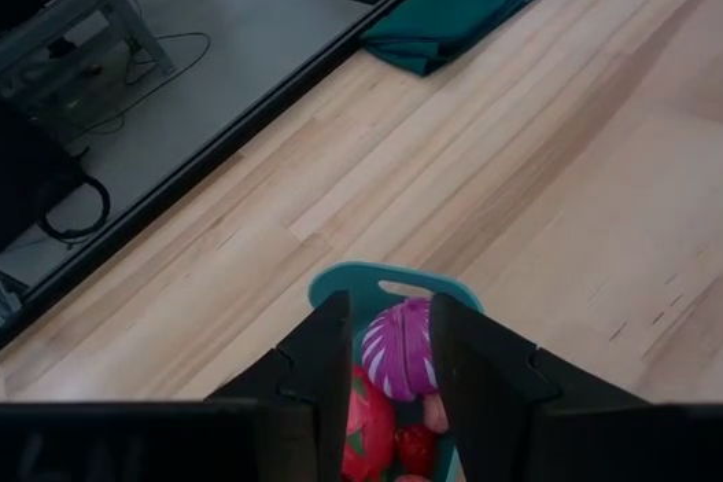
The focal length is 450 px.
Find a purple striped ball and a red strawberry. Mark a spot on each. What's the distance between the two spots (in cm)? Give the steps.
Purple striped ball: pixel (395, 343), depth ≈ 22.2 cm
Red strawberry: pixel (415, 438), depth ≈ 22.2 cm
Offset in the image plane ≈ 4.9 cm
Depth offset = 22.2 - 22.2 = 0.0 cm
Straight-line distance = sqrt(offset in the image plane^2 + depth offset^2) = sqrt(4.9^2 + 0.0^2) = 4.9 cm
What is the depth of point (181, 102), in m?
2.457
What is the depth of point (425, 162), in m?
0.364
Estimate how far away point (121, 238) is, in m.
0.433
